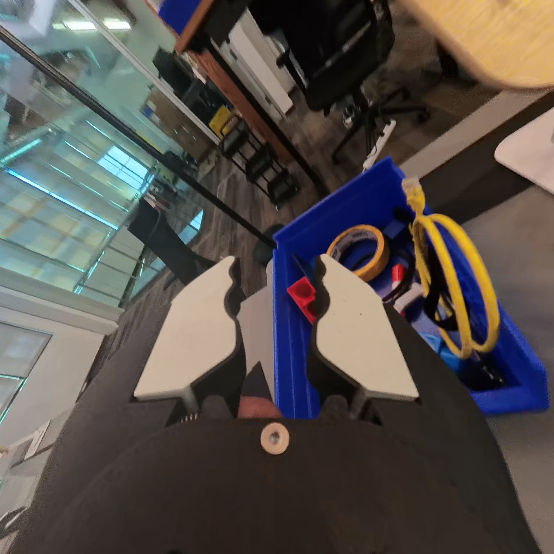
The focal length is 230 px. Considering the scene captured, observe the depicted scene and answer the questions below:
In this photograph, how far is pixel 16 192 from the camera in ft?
14.077

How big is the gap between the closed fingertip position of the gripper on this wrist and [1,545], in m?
1.618

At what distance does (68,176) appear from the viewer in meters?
4.818

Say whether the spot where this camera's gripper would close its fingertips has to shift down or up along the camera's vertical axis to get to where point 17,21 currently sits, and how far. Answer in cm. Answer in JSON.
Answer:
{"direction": "up", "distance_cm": 253.6}

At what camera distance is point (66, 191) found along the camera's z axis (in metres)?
4.793

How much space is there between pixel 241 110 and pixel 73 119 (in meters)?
4.096

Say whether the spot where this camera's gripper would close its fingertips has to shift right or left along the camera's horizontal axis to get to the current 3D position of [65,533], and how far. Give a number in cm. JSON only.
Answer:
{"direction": "left", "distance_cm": 3.5}

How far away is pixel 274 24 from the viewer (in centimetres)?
140.7

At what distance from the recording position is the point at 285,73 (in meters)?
3.317

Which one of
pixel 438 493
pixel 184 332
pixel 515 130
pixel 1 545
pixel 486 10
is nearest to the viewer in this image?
pixel 438 493

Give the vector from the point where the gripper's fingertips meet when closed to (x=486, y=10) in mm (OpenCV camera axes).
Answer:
(137, -165, 10)

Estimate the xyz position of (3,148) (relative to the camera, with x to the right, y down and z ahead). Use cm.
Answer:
(-446.1, -209.3, 378.5)

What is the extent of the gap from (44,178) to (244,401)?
260.79 inches

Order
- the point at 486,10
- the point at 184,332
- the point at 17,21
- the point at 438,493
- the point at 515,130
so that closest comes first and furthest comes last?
1. the point at 438,493
2. the point at 184,332
3. the point at 486,10
4. the point at 515,130
5. the point at 17,21

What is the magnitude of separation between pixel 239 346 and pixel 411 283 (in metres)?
0.302

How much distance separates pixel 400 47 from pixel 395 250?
9.348 feet

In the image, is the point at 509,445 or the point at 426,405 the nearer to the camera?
the point at 426,405

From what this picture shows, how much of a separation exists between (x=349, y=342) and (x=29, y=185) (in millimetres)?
6804

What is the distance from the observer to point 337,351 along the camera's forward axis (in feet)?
0.237

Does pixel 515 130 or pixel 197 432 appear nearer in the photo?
pixel 197 432

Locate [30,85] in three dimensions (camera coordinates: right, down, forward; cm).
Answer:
(-312.0, -241.6, 293.8)

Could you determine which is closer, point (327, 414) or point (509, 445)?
point (327, 414)

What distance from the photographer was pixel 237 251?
7.793ft

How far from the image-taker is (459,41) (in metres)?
0.160

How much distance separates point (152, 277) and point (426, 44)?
455.6cm

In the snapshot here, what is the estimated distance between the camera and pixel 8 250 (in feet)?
12.421

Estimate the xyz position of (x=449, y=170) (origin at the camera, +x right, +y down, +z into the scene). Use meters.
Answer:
(0.263, -0.163, 0.354)
